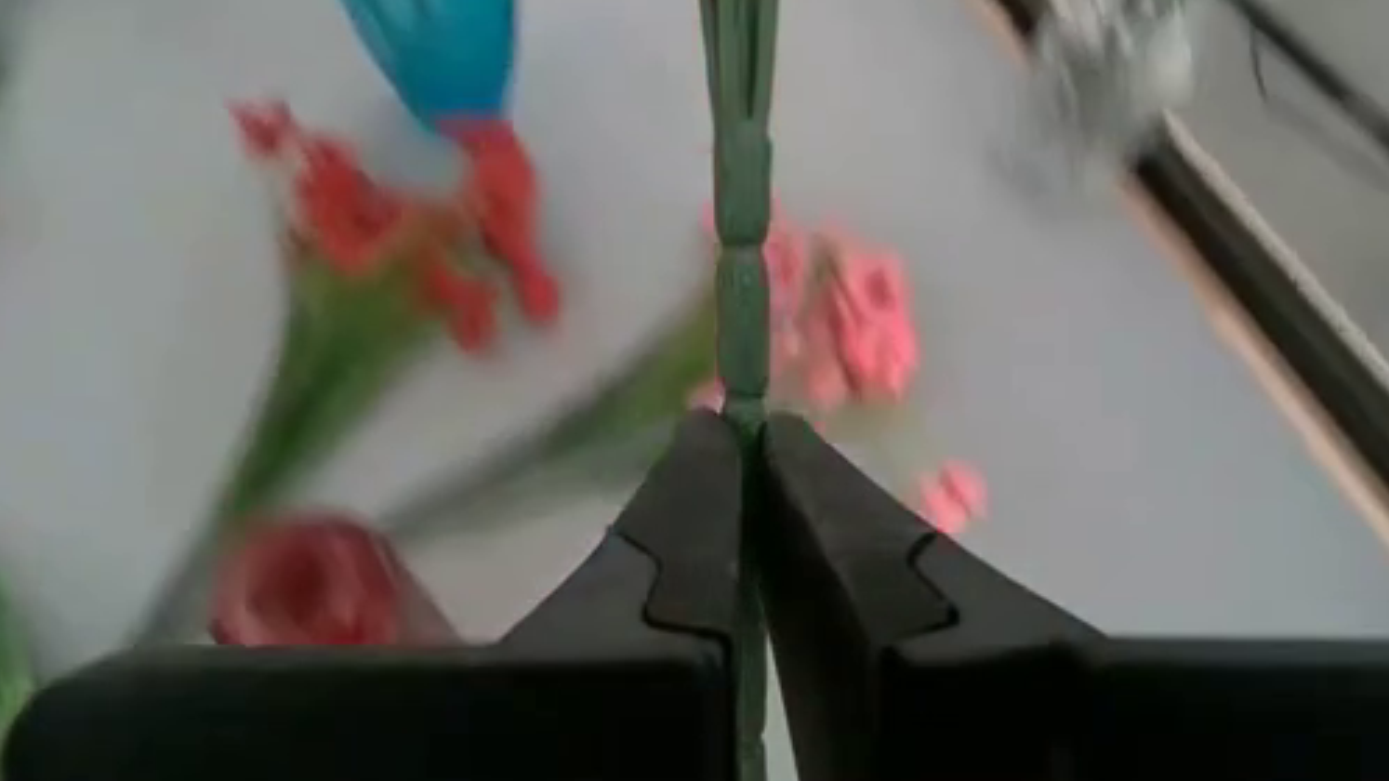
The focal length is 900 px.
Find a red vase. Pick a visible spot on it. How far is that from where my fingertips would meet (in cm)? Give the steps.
Where the fingertips would meet: at (745, 459), depth ~ 10.9 cm
Red vase: at (322, 589), depth ~ 23.3 cm
Ahead = object depth - fingertip depth = 23.3 - 10.9 = 12.4 cm
Right of the fingertips ~ -9.8 cm
Down from the fingertips ~ 5.5 cm
Straight-line distance = sqrt(ahead**2 + right**2 + down**2) = sqrt(12.4**2 + (-9.8)**2 + 5.5**2) = 16.7 cm
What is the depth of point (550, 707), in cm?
3.4
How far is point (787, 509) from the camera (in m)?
0.081
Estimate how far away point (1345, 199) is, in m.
1.603
